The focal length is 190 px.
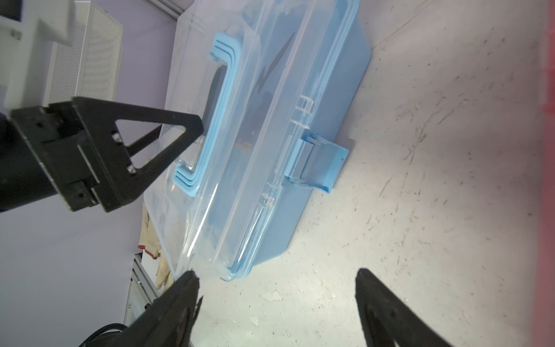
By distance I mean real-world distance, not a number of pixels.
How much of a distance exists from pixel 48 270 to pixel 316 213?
2.308ft

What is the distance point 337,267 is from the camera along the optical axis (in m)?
0.20

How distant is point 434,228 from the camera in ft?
0.52

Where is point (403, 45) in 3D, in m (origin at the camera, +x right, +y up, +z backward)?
(0.126, 0.112, -0.188)

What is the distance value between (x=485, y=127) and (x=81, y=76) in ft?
2.01

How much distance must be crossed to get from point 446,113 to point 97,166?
0.885ft

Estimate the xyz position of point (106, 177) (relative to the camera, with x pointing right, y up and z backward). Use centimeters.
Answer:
(-11.8, -0.5, -13.7)

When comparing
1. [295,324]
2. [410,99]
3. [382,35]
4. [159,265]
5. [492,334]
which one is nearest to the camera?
[492,334]

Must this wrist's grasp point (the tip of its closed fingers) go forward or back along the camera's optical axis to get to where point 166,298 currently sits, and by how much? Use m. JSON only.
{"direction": "back", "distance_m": 0.019}

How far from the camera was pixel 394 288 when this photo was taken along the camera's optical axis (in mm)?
170

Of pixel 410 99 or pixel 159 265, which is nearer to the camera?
pixel 410 99

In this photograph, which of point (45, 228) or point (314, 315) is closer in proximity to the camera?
point (314, 315)

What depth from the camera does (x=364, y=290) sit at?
0.09 metres

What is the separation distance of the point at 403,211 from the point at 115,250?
74.6 cm

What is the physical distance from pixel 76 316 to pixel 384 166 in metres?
0.85

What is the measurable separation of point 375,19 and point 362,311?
25.2 cm

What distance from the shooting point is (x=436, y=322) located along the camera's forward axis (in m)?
0.15

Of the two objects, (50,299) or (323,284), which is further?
(50,299)

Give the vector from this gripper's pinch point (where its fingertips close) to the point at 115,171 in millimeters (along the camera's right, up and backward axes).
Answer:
(-114, 50, -44)

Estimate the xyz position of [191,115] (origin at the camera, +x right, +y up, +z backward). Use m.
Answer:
(-0.072, 0.045, -0.170)

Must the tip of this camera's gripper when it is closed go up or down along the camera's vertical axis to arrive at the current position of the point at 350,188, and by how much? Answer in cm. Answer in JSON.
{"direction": "up", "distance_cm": 3.2}

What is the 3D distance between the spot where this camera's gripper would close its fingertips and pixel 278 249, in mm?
139

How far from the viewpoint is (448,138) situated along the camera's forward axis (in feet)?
0.52

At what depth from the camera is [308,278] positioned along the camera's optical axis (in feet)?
0.73

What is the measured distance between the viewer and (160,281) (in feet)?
1.48

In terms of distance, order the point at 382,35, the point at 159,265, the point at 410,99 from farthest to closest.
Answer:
the point at 159,265 > the point at 382,35 > the point at 410,99

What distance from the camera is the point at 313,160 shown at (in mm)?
177
